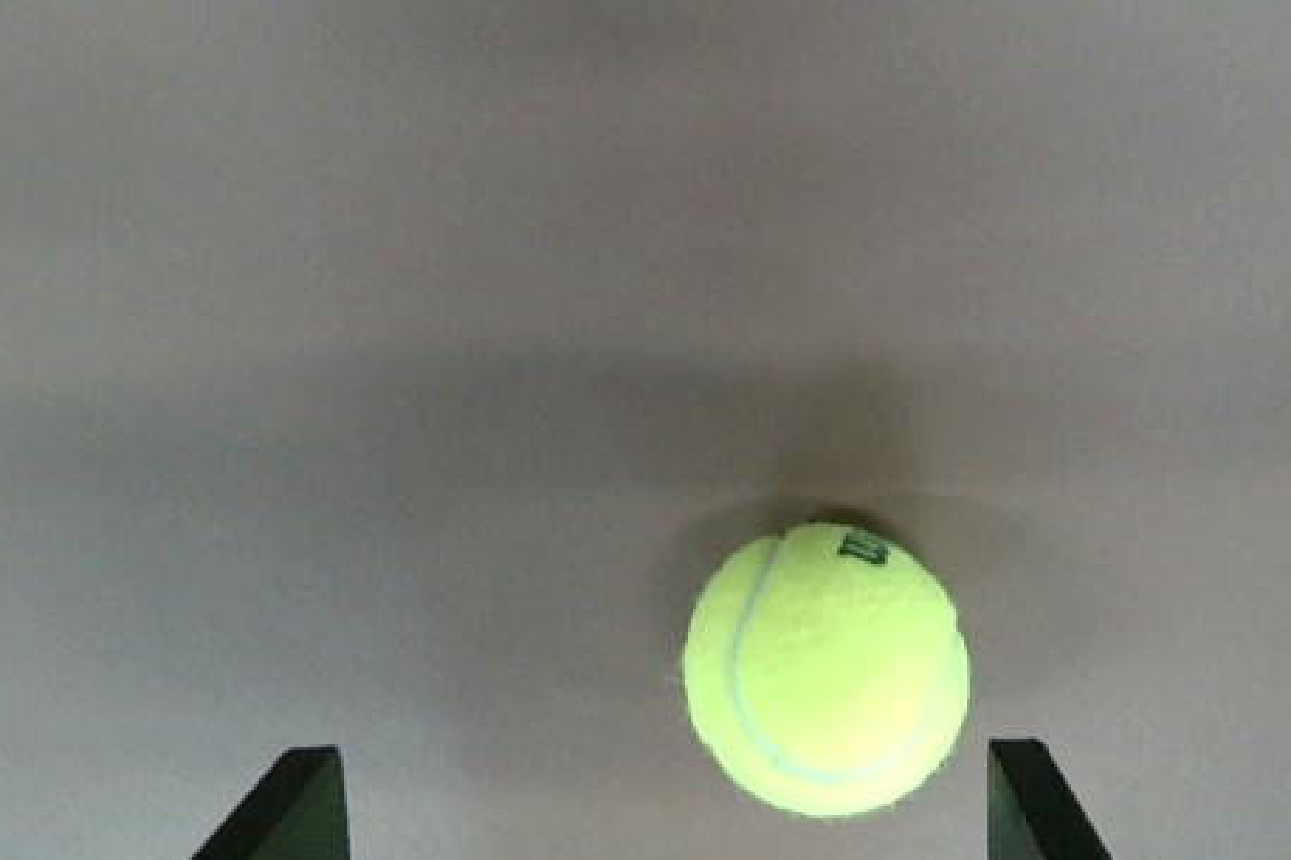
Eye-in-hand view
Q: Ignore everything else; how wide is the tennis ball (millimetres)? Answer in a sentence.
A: The width of the tennis ball is 65 mm.
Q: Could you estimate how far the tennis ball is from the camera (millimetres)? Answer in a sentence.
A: From where the picture was taken, the tennis ball is about 238 mm away.
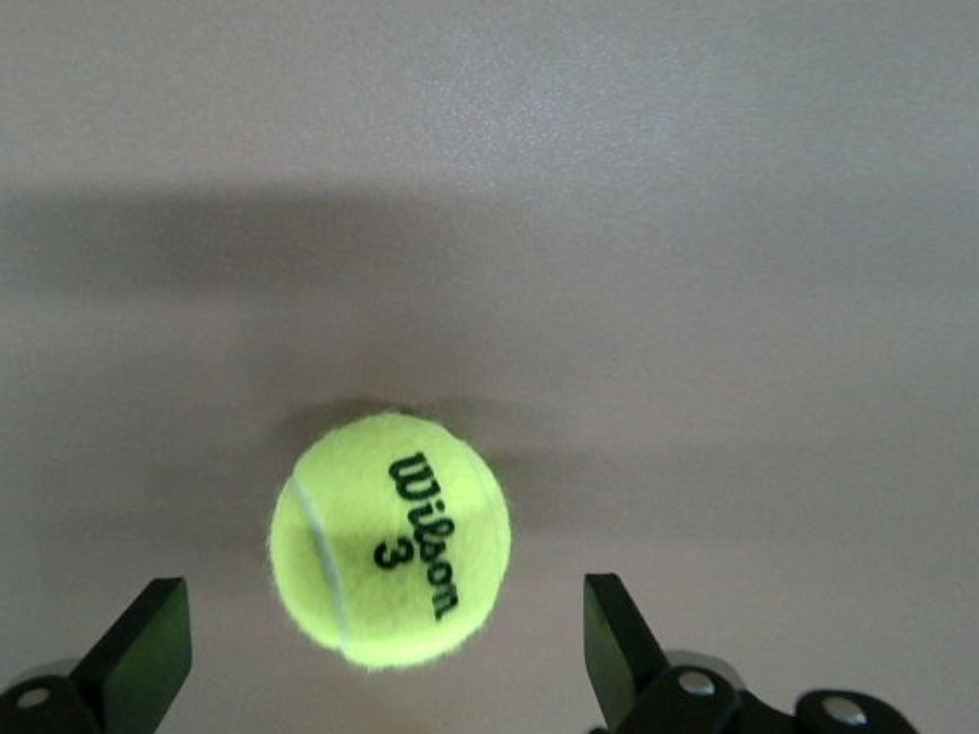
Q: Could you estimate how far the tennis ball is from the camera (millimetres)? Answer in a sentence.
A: From where the picture was taken, the tennis ball is about 168 mm away.
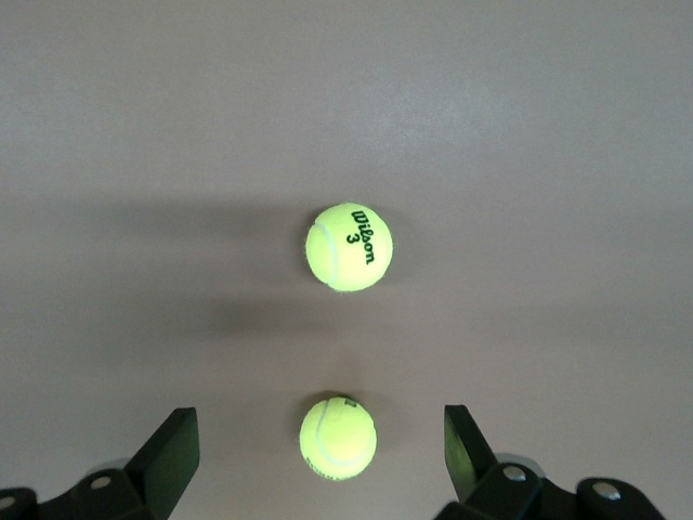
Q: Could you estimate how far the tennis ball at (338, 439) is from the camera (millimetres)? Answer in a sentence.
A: From where the picture was taken, the tennis ball at (338, 439) is about 343 mm away.
